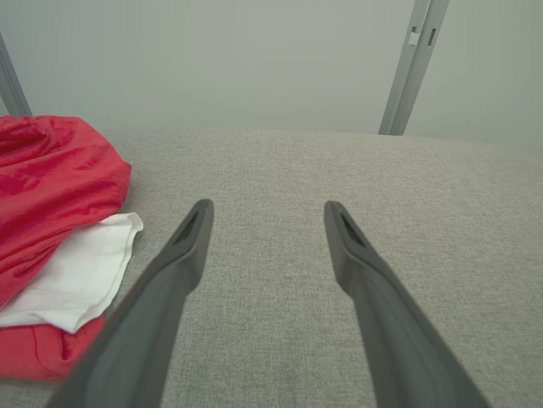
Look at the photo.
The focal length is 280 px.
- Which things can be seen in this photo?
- Red fabric, white cloth, grey surface, gripper fingers, metal posts, pale panels
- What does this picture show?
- Two dark gripper fingers reach over a grey textured surface, with crumpled red fabric and a white cloth at the left and pale panels with metal posts behind.
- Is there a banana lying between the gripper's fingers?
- No, there is only bare surface between the fingers.
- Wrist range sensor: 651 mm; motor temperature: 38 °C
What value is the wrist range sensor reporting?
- 651 mm
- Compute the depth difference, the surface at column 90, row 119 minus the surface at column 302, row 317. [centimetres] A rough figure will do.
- 54 centimeters
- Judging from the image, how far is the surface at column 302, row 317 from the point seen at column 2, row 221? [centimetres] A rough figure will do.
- 20 centimeters
